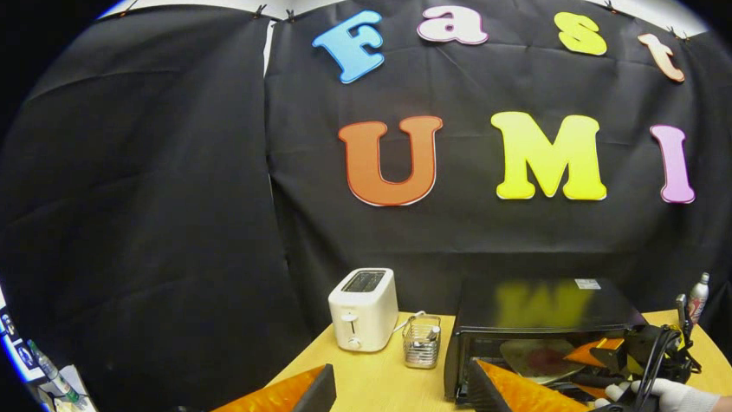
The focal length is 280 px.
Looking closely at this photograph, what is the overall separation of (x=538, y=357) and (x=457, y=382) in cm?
16.0

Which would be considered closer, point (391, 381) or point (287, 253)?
point (391, 381)

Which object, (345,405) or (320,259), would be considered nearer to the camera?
(345,405)

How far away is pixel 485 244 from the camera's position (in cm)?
68.8

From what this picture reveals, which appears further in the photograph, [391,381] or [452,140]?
[452,140]

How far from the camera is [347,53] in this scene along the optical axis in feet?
2.66

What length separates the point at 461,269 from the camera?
714 millimetres

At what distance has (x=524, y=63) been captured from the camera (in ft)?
2.04

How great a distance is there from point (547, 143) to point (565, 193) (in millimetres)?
165

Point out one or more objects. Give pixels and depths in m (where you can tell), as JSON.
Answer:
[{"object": "white toaster", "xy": [363, 309], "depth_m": 0.517}, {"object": "black electric oven", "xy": [542, 320], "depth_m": 0.298}, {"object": "spray bottle", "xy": [697, 297]}, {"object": "small wire basket", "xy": [422, 343]}]

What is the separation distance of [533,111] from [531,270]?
0.51 m

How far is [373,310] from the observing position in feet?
1.69

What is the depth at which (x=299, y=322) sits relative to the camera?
0.90 metres

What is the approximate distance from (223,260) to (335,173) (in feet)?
1.44

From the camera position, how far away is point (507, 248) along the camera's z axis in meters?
0.66

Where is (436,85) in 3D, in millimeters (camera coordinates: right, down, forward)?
(187, -410, 728)

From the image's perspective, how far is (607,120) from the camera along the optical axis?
542mm

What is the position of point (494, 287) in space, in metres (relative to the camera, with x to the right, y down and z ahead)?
(0.234, 0.165, 0.446)
